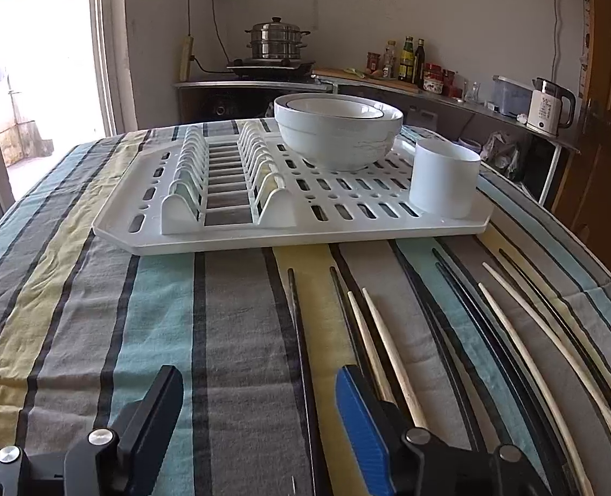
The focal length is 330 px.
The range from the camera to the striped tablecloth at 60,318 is 18.0 cm.
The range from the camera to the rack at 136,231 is 25.1 cm.
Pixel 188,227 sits 24.3 cm from the camera.
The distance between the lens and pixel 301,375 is 16.3 cm.
